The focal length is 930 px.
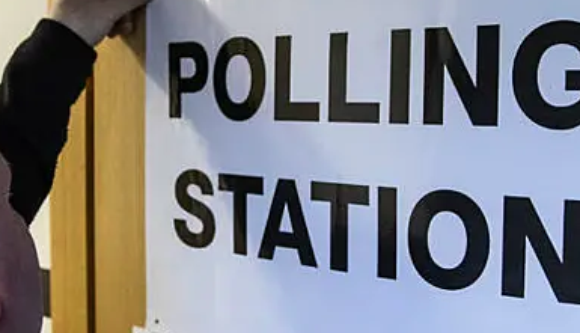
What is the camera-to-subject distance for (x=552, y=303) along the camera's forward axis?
3.05ft

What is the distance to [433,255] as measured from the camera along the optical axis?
100 centimetres

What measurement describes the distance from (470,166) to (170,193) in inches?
17.2

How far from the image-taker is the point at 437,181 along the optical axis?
1.00 meters

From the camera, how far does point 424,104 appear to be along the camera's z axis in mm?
998

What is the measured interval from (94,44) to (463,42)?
511mm

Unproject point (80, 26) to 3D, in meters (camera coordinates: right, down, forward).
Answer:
(-0.28, -0.19, 1.22)

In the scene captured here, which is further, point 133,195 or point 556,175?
point 133,195

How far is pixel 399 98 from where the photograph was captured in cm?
102

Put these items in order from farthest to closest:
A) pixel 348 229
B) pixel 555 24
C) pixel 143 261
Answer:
pixel 143 261, pixel 348 229, pixel 555 24

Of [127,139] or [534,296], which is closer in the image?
[534,296]

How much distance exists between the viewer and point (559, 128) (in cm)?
91

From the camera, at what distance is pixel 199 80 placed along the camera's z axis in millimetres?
1196

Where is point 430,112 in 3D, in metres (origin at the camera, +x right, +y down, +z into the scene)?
(0.15, -0.06, 0.99)

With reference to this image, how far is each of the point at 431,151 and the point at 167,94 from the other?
0.40 meters

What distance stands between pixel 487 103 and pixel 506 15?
0.29 feet

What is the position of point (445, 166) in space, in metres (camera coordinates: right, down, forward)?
(0.16, 0.00, 0.99)

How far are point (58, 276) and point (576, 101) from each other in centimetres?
83

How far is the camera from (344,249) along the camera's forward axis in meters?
1.08

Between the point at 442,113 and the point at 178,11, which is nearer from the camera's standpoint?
the point at 442,113

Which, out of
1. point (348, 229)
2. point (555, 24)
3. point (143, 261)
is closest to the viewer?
point (555, 24)

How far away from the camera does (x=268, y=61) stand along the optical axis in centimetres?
113

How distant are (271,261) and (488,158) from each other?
318mm
